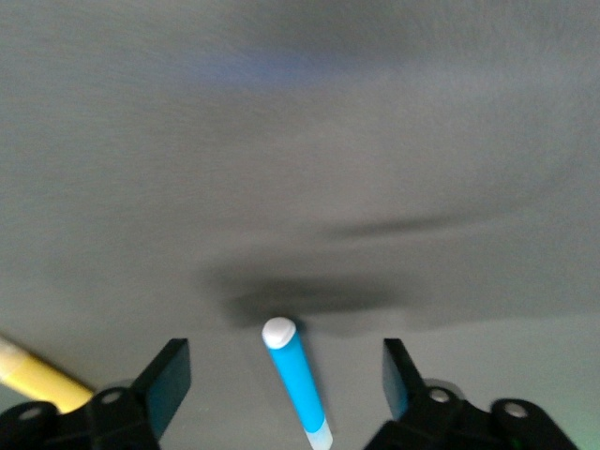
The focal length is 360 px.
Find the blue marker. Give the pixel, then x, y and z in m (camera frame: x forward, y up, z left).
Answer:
(295,380), at (0.173, -0.074, 0.003)

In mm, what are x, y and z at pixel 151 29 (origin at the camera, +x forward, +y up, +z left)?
(93, 51, 39)

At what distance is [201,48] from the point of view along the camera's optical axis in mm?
96

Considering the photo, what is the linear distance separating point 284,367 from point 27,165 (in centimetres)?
12.8

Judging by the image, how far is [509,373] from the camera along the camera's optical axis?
7.58 inches

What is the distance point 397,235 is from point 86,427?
0.11 metres

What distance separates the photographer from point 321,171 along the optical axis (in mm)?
118

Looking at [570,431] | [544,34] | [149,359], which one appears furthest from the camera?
[570,431]

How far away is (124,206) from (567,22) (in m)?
0.14

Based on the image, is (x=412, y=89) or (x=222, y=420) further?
(x=222, y=420)

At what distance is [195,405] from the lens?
229mm

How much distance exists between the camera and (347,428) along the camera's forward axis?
0.24m

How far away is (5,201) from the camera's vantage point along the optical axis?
13.0 centimetres

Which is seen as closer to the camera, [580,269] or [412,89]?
[412,89]

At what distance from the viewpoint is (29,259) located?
149 millimetres

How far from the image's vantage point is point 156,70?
0.10 m

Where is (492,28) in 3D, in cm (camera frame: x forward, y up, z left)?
(9.1, 5.0, -4.8)

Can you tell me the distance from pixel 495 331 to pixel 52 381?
0.24m
